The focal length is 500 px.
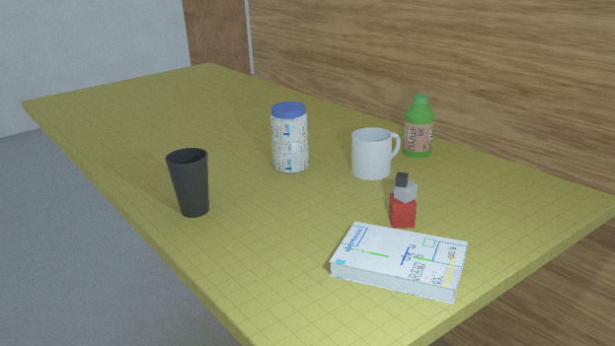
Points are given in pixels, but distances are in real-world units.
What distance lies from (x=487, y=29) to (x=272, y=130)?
0.624m

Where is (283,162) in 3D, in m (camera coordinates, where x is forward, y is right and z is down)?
(1.047, -0.050, -0.022)

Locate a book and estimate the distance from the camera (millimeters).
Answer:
(401,261), 724 millimeters

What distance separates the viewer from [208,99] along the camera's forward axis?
1.576 meters

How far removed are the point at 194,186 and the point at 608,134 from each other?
2.910 ft

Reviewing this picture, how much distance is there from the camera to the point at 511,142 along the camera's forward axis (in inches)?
51.50

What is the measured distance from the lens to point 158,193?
1.002 metres

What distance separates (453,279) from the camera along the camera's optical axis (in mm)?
684

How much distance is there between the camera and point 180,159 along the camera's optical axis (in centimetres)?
91.6

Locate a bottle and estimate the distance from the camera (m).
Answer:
(419, 128), 1.083 m

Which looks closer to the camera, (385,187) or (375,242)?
(375,242)

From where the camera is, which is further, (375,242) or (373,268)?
(375,242)

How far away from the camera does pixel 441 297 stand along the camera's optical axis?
0.681 metres

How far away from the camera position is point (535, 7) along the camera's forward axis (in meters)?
1.168

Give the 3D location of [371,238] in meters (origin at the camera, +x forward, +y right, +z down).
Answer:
(0.783, 0.099, 0.102)

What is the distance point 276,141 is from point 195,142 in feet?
0.992

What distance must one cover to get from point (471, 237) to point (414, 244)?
0.399 feet

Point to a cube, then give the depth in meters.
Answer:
[406,192], 0.829 meters

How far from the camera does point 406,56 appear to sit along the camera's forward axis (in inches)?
59.09

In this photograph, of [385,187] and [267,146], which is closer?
[385,187]

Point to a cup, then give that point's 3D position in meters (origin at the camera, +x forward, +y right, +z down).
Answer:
(190, 180), at (0.869, -0.205, 0.014)
